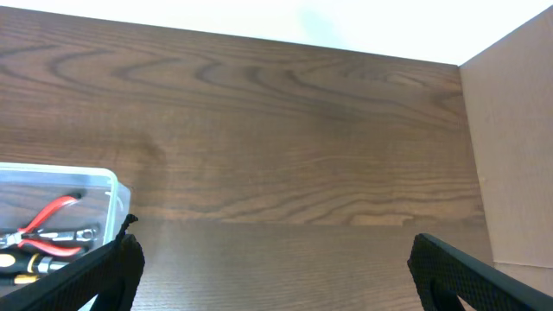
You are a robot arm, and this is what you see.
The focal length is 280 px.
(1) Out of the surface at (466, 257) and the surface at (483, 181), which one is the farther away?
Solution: The surface at (483, 181)
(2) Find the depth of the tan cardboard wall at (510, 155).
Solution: About 50 cm
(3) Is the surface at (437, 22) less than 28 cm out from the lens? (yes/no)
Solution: No
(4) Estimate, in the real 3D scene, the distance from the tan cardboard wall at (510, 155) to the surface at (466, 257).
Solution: About 57 cm
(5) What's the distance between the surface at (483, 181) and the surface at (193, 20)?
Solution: About 64 cm
